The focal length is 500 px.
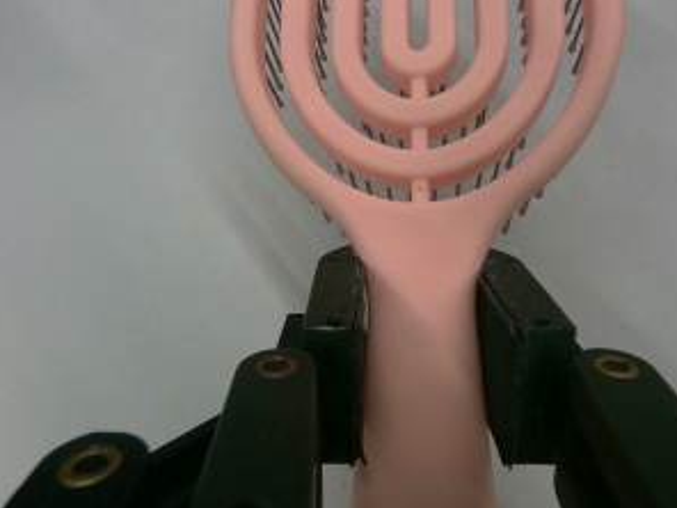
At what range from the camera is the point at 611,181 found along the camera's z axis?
0.488 ft

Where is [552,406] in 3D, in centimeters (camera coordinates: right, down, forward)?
(2.9, 2.0, 6.5)

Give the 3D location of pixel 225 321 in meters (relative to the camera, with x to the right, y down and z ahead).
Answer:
(-0.032, 0.019, 0.143)

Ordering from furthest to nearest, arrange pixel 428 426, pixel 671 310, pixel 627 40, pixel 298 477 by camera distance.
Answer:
pixel 627 40, pixel 671 310, pixel 428 426, pixel 298 477

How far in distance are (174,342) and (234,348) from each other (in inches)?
0.67

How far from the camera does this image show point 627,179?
0.488ft

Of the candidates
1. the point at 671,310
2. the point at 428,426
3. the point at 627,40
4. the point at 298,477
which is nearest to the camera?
the point at 298,477

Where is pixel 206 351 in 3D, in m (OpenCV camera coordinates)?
(-0.036, 0.027, 0.140)

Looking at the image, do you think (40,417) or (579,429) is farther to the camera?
(40,417)

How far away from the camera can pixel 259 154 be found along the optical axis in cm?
16.4

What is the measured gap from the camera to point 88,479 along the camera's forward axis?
5.5cm

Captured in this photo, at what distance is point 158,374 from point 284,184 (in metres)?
0.07

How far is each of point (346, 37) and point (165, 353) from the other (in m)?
0.10

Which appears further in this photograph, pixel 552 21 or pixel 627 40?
pixel 627 40

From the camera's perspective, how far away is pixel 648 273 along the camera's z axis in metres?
0.14

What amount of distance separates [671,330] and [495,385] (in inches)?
3.58

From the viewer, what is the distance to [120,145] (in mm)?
170

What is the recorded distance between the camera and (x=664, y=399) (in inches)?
2.16

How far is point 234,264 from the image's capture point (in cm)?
15.0

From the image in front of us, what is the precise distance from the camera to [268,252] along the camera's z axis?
5.91 inches

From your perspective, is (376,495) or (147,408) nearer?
(376,495)

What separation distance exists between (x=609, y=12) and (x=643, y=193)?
96mm

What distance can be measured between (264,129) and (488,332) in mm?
48
